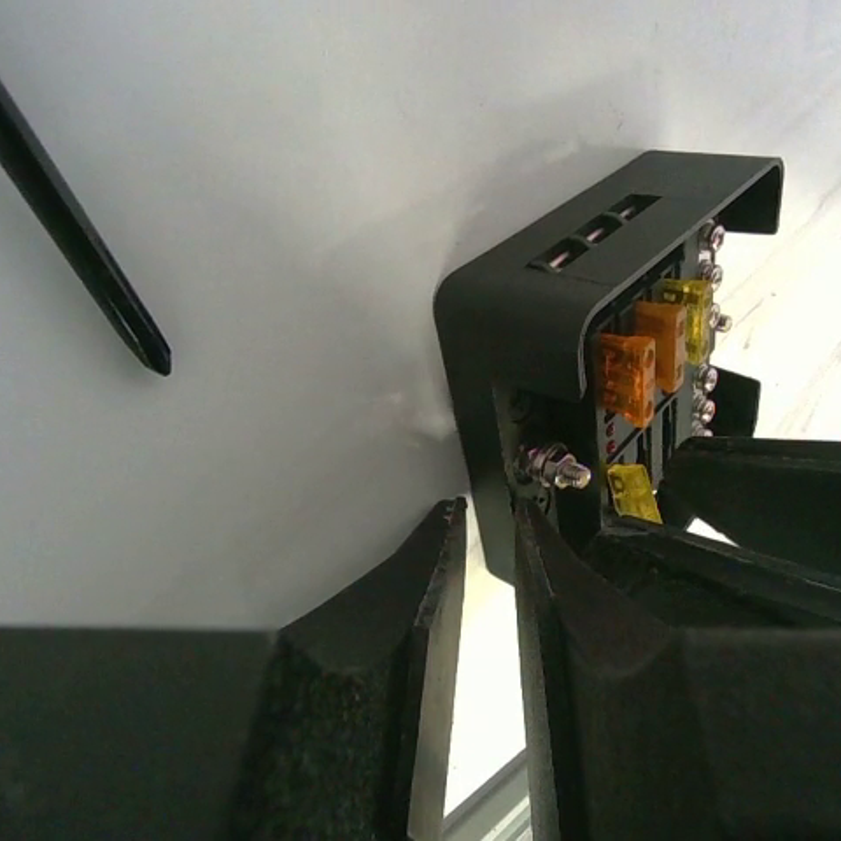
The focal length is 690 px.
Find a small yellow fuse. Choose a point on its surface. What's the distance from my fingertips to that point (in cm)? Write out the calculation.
Where the fingertips would meet: pixel (459, 506), depth ≈ 15.0 cm
Small yellow fuse: pixel (689, 289), depth ≈ 14.2 cm
Forward = object depth - fingertip depth = 14.2 - 15.0 = -0.8 cm
Right of the fingertips ≈ 4.8 cm
Down from the fingertips ≈ -4.6 cm
Straight-line distance = √(forward² + right² + down²) = √((-0.8)² + 4.8² + (-4.6)²) = 6.7 cm
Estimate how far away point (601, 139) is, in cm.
15.4
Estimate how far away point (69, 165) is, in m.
0.07
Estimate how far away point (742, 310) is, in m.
0.26
